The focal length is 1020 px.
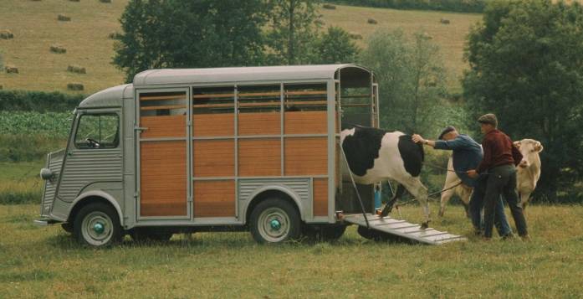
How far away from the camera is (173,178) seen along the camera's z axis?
696 inches

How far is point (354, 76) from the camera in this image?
1920 cm

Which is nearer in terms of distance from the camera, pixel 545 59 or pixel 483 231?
pixel 483 231

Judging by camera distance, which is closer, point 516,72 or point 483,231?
point 483,231

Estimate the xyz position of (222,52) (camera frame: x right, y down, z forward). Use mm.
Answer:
(-3758, -5252, 55438)

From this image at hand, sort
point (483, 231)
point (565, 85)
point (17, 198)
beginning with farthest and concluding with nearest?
point (565, 85)
point (17, 198)
point (483, 231)

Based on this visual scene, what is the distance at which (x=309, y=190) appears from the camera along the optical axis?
17062 mm

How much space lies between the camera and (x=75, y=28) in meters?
76.3

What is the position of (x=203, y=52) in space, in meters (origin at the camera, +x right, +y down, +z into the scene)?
(-4.72, -5.22, 55.09)

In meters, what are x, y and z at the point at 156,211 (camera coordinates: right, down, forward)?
(-2.33, 1.07, 17.72)

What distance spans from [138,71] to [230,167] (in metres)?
40.2

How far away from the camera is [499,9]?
195 feet

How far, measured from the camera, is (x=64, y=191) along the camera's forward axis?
18.2 metres

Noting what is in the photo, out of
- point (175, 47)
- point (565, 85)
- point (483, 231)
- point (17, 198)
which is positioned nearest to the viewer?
point (483, 231)

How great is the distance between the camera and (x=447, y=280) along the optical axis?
12633mm

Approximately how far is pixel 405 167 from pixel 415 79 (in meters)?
42.4

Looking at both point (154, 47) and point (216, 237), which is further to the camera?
point (154, 47)

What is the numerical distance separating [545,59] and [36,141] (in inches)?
975

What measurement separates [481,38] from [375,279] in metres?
48.2

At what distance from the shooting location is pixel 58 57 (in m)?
68.6

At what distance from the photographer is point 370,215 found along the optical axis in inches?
715

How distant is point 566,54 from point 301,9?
2112cm

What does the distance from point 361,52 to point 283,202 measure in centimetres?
4494
